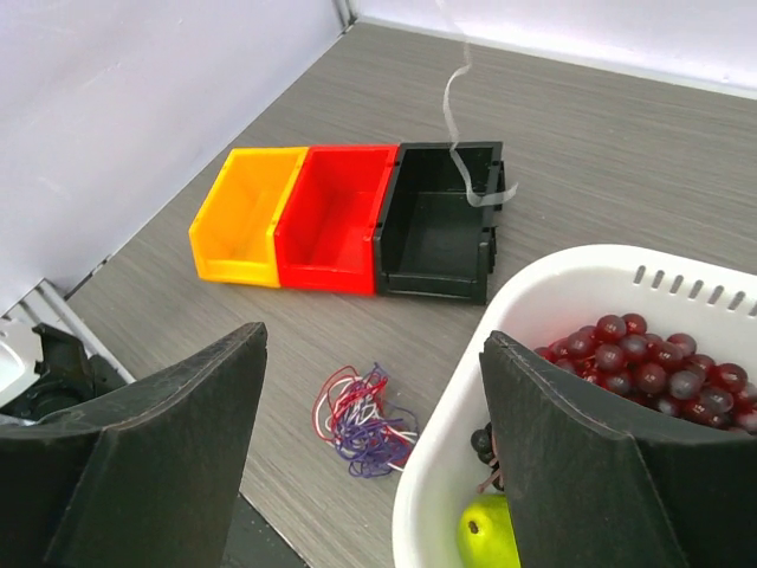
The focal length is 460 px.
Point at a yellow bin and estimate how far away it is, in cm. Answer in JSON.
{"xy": [232, 230], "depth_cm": 62.5}
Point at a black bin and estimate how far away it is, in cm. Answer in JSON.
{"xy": [434, 243], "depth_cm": 55.5}
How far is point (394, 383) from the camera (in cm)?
48.0
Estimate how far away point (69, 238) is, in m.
0.71
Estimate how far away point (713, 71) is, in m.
0.58
